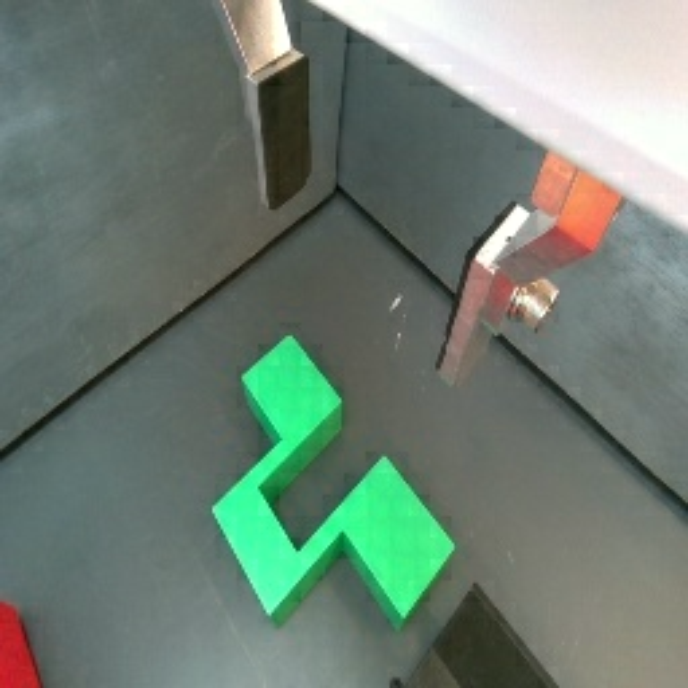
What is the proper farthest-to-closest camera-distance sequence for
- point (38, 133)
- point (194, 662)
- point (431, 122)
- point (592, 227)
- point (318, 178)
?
point (318, 178)
point (431, 122)
point (38, 133)
point (194, 662)
point (592, 227)

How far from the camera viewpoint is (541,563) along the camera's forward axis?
270 mm

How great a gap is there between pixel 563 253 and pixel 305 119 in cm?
10.5

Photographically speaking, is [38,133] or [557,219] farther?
[38,133]

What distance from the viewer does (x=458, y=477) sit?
0.977ft

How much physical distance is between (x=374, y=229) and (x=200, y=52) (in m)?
0.194

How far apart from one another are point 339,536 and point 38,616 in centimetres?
19.1

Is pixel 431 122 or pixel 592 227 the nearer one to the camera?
pixel 592 227

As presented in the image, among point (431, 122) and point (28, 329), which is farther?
point (431, 122)

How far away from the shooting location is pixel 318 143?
418mm

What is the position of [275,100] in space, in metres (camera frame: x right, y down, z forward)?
(-0.022, -0.067, 0.151)

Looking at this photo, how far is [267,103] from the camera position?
5.85 inches

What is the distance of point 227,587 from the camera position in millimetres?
266

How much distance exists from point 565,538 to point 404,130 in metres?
0.288

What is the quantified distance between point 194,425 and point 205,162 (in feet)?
0.560

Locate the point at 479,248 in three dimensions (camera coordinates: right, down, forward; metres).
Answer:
(0.038, -0.020, 0.111)

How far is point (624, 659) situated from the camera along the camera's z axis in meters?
0.245

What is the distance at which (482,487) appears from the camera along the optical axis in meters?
0.294

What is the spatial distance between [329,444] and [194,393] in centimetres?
11.2

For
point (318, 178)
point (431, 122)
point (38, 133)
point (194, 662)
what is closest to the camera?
point (194, 662)

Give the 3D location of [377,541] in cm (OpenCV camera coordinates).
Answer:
(2.5, 8.6, 24.8)

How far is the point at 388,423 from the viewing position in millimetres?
318

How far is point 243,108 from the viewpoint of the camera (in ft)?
1.235
